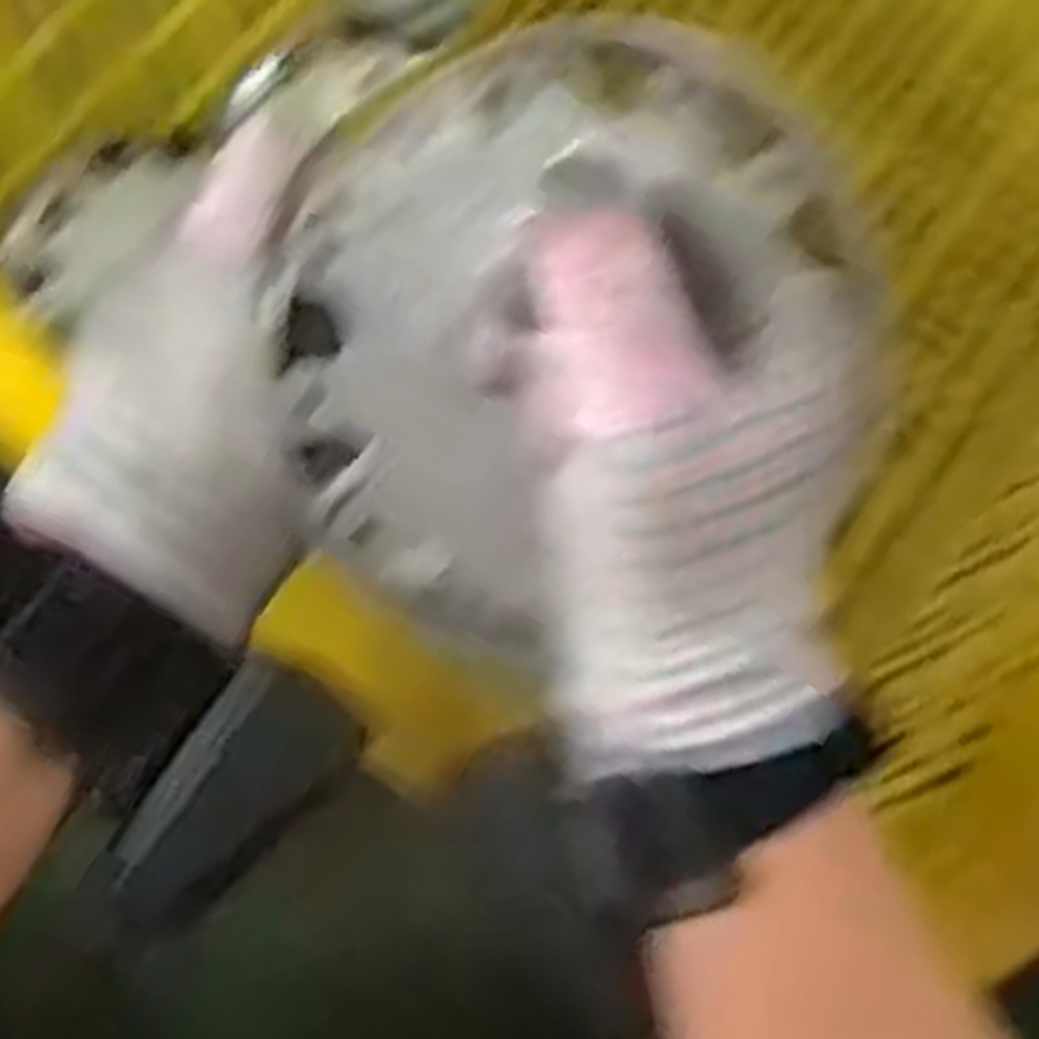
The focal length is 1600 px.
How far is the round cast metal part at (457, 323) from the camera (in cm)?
40.9
